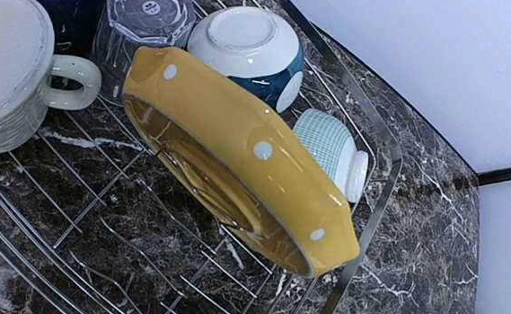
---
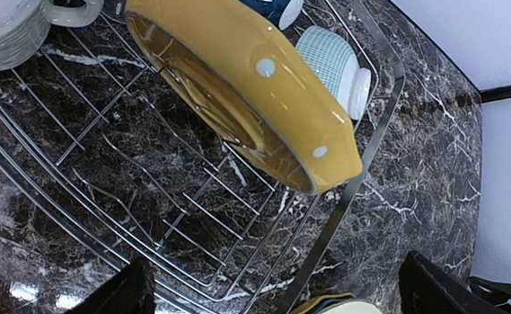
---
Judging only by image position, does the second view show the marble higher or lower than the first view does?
Higher
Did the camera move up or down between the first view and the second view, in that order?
Down
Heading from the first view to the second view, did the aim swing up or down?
Down
